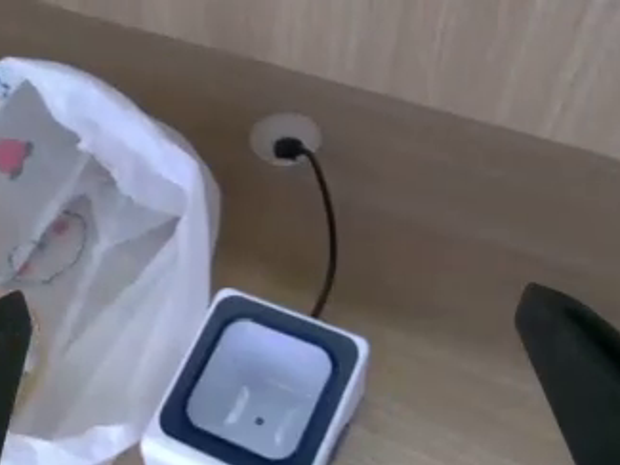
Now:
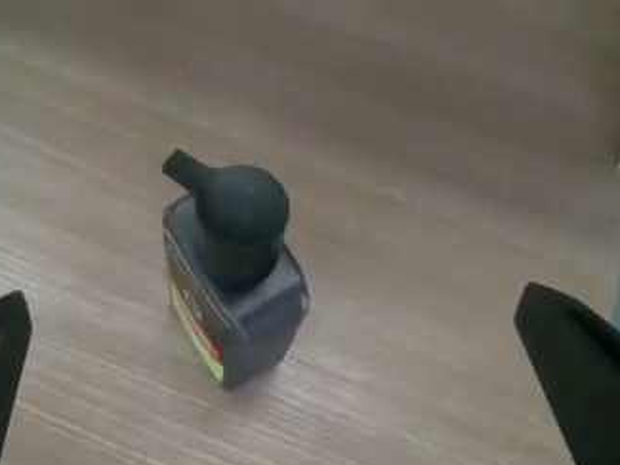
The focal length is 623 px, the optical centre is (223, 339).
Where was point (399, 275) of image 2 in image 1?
out of view
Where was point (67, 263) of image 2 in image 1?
out of view
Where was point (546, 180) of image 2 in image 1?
out of view
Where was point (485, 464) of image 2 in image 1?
out of view
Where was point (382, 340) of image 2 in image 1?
out of view
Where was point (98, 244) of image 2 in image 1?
out of view
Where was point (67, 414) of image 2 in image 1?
out of view
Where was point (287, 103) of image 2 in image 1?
out of view
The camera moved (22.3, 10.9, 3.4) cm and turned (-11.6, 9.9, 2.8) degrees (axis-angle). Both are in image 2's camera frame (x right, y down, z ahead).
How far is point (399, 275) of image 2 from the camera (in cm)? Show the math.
Same point in image 1: out of view, so can't triangulate
Depth by eye ≈ 35.6 cm
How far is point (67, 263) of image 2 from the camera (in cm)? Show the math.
Same point in image 1: out of view, so can't triangulate
Depth by eye ≈ 34.6 cm
